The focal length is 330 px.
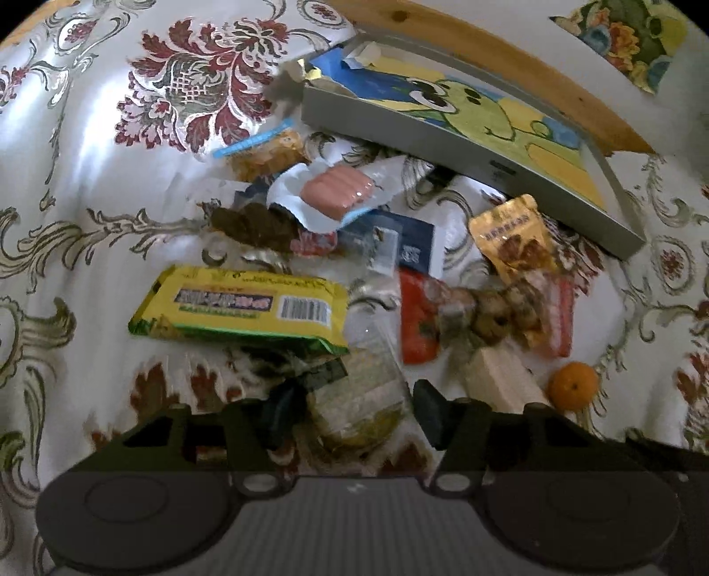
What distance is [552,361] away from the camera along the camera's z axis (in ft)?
0.70

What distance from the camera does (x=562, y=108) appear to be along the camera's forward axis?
1.145ft

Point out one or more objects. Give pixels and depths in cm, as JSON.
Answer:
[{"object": "yellow-green pack", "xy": [239, 305], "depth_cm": 15.5}, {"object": "sausage pack", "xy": [338, 192], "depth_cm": 18.9}, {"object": "grey tray", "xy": [442, 132], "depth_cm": 21.5}, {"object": "yellow pouch", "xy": [513, 239], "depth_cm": 22.1}, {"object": "pale green cake", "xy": [358, 398], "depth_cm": 13.6}]

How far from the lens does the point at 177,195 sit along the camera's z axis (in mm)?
194

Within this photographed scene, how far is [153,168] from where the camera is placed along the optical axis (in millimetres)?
186

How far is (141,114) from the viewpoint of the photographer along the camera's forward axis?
0.583 feet

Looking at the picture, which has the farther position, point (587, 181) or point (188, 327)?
point (587, 181)

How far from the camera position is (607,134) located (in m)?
0.35

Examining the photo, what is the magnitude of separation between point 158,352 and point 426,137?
0.23 metres

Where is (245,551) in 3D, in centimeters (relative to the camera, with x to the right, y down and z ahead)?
(-1.8, 3.9, 4.0)

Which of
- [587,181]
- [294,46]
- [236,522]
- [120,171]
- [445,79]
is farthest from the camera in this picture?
[445,79]

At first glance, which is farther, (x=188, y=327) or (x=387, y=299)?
(x=387, y=299)

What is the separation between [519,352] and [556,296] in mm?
57

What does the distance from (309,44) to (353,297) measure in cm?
27.2

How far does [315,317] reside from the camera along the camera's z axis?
15.8 centimetres

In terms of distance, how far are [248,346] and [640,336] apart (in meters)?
0.34

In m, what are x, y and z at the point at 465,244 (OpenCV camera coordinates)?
(0.074, -0.044, 0.216)

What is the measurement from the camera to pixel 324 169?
21.4cm
